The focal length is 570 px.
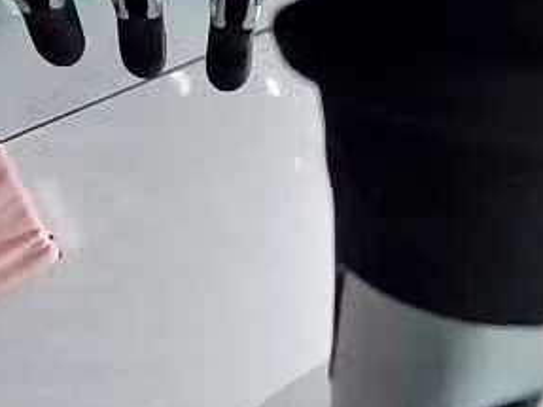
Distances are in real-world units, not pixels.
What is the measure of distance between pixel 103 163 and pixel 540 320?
80.5cm

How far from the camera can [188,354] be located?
101.7cm

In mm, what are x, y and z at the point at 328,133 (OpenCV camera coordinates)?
(7, -9, 73)

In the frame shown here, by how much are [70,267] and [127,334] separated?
0.537 feet

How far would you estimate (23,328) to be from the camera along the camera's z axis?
0.827 m

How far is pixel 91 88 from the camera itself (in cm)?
78.0

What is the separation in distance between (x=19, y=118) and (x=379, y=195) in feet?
2.503

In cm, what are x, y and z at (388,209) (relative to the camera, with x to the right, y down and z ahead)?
(1.4, 0.1, 6.9)

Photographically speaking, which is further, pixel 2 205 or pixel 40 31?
pixel 2 205

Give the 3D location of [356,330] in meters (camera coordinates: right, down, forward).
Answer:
(0.012, 0.018, 0.082)

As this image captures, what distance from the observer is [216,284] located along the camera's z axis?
1001mm

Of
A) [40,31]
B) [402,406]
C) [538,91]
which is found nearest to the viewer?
[538,91]

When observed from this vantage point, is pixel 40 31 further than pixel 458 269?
Yes

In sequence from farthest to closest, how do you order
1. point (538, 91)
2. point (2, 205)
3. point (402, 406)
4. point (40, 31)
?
point (2, 205)
point (40, 31)
point (402, 406)
point (538, 91)

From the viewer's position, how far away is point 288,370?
1.166 m

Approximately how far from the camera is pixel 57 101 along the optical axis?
76.0 cm

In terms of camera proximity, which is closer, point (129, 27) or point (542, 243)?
point (542, 243)

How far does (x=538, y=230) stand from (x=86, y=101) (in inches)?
30.86

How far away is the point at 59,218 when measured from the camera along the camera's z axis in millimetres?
809

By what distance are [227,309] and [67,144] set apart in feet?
1.386

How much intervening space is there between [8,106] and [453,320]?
0.764 m

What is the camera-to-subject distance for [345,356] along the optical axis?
0.286 ft

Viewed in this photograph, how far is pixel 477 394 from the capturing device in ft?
0.254
